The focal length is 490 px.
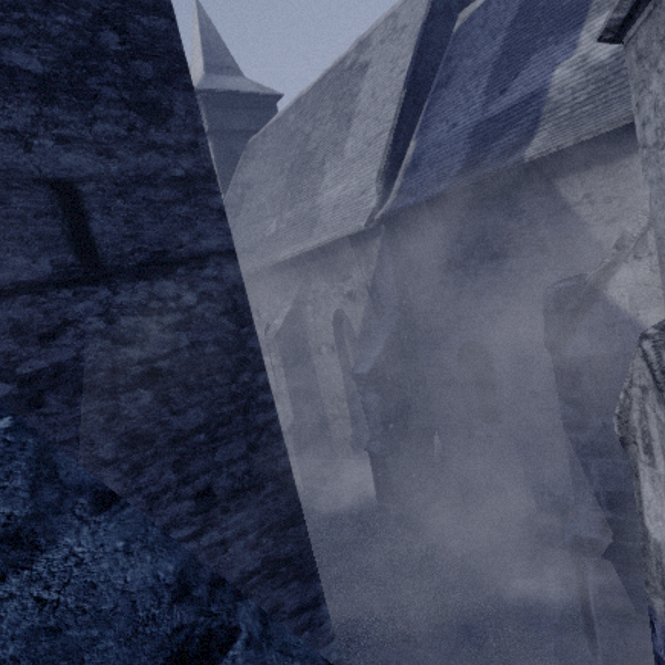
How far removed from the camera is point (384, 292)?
11906 mm

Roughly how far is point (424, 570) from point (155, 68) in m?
8.77

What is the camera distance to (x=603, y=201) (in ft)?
25.9

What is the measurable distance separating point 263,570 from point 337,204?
1011 centimetres

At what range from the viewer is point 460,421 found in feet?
37.0

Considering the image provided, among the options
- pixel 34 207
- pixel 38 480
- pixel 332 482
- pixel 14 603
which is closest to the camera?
pixel 14 603

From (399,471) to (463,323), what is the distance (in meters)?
3.79

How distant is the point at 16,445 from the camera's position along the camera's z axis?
5.29 ft

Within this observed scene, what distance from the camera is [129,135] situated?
15.0 ft

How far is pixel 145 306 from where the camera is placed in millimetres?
4550

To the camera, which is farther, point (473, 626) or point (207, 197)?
point (473, 626)

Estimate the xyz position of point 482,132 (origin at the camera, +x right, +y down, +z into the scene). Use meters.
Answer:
(2.88, -3.78, 9.87)

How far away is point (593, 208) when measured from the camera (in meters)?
8.02

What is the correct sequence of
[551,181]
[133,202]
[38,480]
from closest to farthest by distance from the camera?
[38,480], [133,202], [551,181]

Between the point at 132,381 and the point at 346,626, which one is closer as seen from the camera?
the point at 132,381

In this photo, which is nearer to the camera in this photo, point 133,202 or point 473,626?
point 133,202

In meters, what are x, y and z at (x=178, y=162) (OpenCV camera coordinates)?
(-1.46, -1.57, 4.82)

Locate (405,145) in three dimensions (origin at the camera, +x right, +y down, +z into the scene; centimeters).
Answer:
(172, -429, 1202)

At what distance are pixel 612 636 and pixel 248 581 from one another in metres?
4.41

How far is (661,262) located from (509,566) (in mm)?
6919

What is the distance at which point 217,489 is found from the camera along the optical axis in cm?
481

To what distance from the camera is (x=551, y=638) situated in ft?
23.4

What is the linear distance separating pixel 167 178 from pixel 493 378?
26.4 ft
